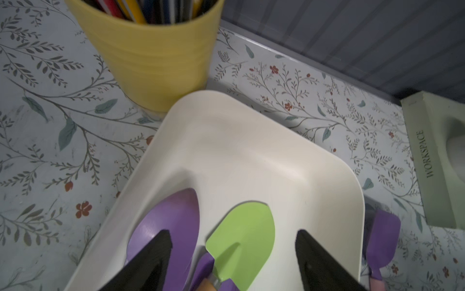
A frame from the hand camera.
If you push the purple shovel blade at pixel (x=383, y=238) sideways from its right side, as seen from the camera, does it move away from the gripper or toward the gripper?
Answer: toward the gripper
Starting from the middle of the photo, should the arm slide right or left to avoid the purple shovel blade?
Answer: left
